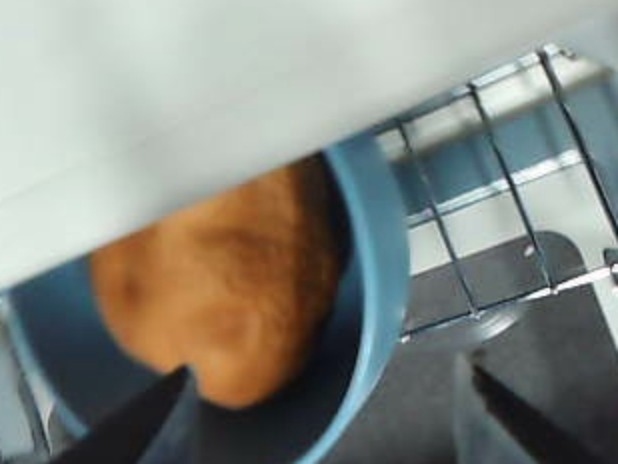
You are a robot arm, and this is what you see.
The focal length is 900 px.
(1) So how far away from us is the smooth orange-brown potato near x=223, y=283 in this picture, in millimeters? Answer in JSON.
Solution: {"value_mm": 226}
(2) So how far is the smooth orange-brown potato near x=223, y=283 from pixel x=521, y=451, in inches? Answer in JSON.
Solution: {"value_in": 5.2}
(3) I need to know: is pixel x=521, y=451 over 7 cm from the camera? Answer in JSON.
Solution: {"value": true}
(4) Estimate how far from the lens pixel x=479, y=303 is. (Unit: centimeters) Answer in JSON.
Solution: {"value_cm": 33.2}
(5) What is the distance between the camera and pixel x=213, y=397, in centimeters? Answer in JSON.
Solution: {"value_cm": 23.6}
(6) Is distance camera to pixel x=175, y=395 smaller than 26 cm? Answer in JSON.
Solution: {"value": true}
